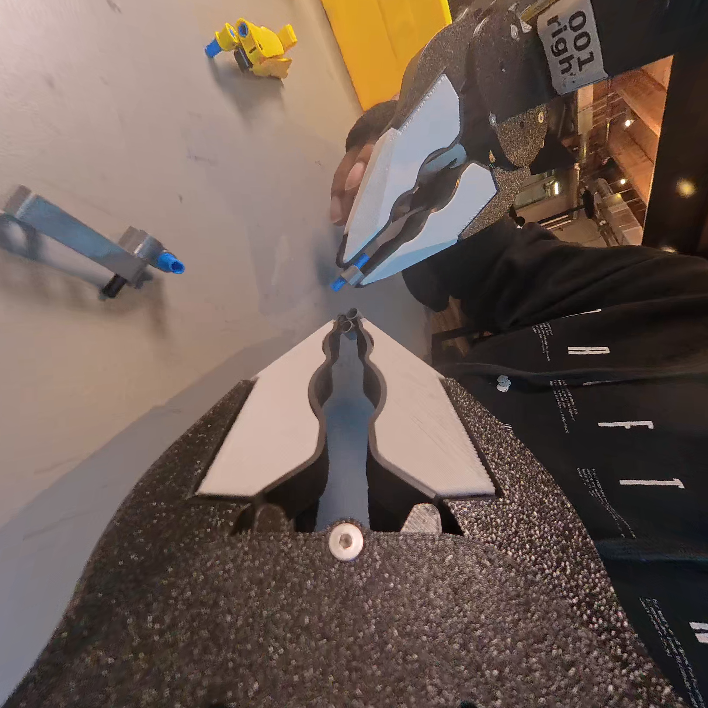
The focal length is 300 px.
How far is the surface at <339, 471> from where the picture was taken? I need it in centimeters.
18.2 cm
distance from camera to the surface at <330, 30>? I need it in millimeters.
301 mm
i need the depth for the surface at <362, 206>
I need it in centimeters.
14.0 cm
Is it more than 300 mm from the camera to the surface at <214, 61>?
no
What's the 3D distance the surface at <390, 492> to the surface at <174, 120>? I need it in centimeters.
17.1 cm
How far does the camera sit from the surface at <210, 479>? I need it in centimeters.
6.6 cm
